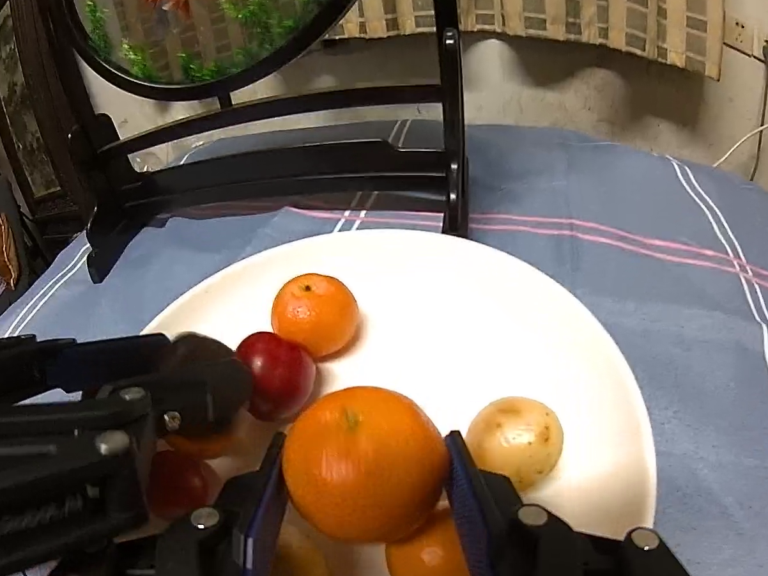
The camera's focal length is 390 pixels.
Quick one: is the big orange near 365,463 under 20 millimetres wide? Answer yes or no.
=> no
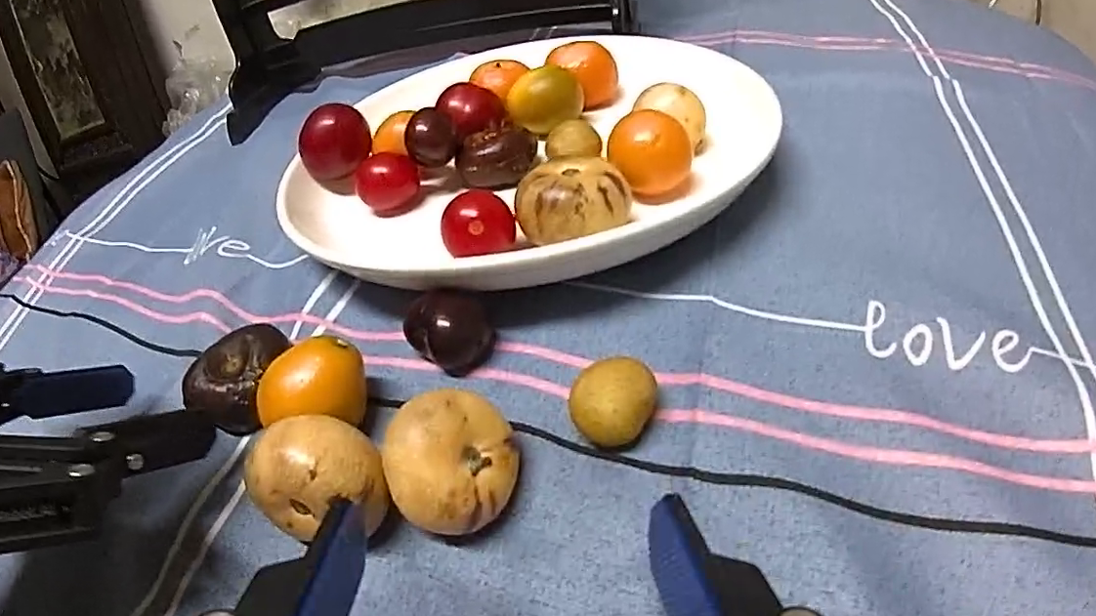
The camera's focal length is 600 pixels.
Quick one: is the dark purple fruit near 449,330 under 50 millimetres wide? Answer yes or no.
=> yes
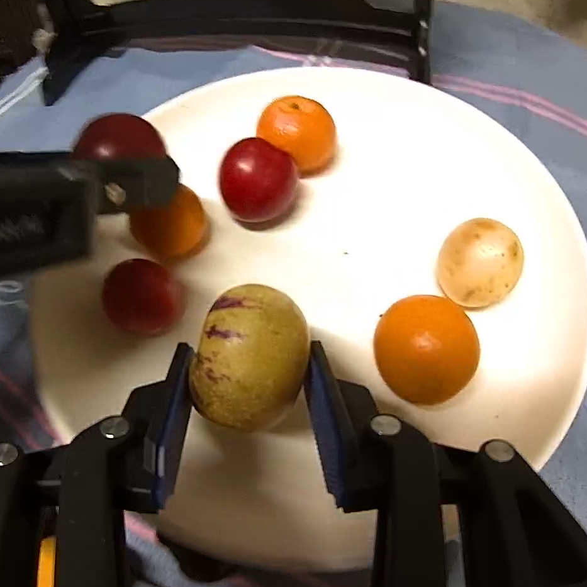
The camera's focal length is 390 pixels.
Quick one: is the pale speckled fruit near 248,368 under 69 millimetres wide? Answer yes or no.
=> yes
